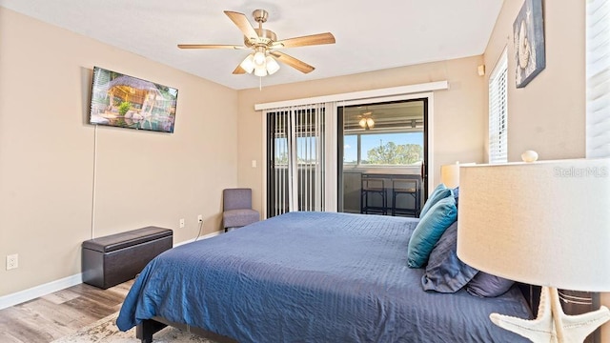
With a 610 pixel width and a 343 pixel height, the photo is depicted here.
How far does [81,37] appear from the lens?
304 cm

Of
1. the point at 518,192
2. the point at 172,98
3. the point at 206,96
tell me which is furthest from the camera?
the point at 206,96

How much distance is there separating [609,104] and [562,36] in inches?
20.2

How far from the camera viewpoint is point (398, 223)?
271 cm

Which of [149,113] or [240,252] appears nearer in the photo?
[240,252]

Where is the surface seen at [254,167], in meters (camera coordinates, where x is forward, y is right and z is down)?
(5.11, -0.87, -0.07)

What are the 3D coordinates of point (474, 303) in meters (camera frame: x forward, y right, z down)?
(1.24, 0.70, 0.55)

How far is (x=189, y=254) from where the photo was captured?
1.84 meters

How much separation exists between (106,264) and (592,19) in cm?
371

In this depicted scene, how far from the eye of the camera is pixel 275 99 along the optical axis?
4.88 m

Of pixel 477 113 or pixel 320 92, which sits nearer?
pixel 477 113

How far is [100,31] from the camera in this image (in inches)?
117

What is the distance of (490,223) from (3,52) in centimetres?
365

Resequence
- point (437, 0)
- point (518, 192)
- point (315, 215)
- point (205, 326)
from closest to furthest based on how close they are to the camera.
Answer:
point (518, 192) → point (205, 326) → point (437, 0) → point (315, 215)

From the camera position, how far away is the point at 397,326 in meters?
1.26

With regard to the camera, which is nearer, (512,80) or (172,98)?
(512,80)

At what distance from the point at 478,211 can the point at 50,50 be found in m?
3.70

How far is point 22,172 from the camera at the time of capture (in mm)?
2643

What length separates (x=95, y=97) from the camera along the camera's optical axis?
3.07 m

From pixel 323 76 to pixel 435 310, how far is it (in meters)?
3.78

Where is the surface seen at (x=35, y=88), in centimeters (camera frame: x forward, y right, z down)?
(271, -244, -75)

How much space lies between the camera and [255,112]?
16.6 ft

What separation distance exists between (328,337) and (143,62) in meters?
3.72
